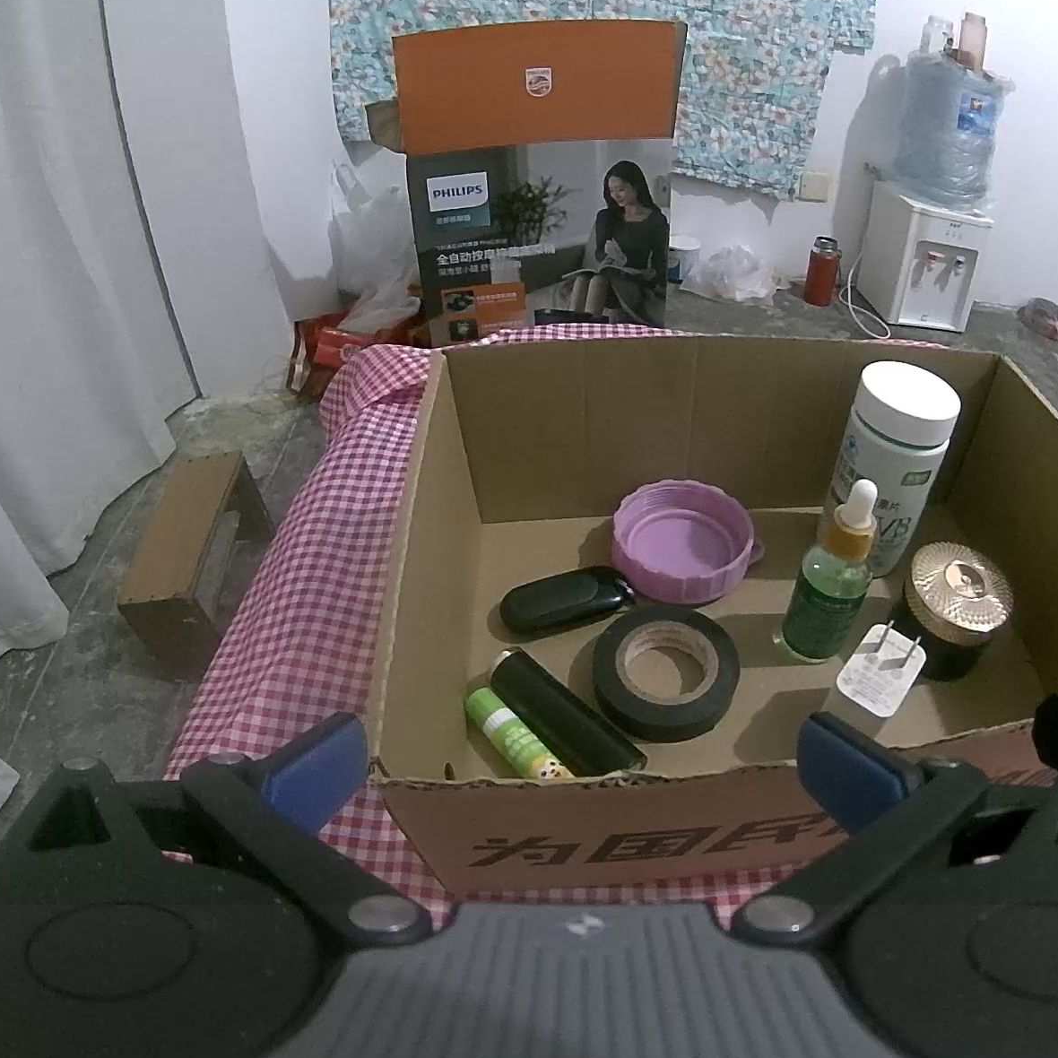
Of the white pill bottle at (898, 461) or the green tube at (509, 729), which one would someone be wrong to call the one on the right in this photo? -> the green tube
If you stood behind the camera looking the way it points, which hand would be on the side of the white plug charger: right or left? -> right
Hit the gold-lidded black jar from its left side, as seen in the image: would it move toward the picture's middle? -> no
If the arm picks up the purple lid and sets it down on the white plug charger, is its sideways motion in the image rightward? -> yes
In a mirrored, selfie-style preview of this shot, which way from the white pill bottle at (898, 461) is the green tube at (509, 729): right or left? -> right
